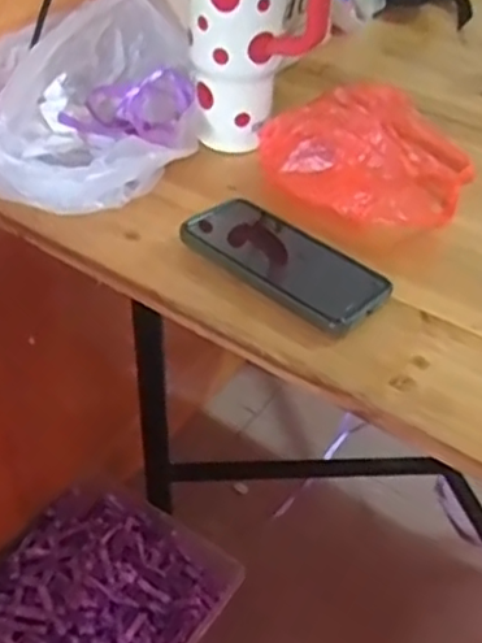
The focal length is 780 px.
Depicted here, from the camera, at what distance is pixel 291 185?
2.181 feet

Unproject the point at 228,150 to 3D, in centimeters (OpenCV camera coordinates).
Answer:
(-1.2, -16.3, 73.8)

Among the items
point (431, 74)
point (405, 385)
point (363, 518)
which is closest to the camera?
point (405, 385)

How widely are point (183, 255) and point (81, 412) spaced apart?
0.490m

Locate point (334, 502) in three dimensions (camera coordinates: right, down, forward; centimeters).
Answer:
(15.6, 30.0, 129.9)

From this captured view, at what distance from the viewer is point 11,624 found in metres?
1.016

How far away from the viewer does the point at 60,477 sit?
1098 millimetres

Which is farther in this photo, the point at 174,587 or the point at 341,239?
the point at 174,587

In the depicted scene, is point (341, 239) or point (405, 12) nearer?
point (341, 239)

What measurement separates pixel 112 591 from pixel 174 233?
573mm

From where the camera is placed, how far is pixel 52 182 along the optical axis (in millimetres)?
612

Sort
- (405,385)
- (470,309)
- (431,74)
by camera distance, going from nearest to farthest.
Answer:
(405,385) → (470,309) → (431,74)

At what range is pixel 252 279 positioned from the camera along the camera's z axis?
58.3 cm

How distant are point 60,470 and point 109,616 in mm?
207

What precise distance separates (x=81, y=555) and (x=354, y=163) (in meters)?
0.673

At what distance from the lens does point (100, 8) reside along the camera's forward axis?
696 millimetres

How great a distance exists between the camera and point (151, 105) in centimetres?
74.0

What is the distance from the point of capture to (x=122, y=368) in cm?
104.0

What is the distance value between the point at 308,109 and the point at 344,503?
30.87 inches

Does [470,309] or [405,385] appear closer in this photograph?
[405,385]

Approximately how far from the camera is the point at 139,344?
102.8 cm

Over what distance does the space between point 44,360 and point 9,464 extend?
15.4cm

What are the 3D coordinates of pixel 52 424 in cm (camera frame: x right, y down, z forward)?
(-24.8, 13.5, 103.6)
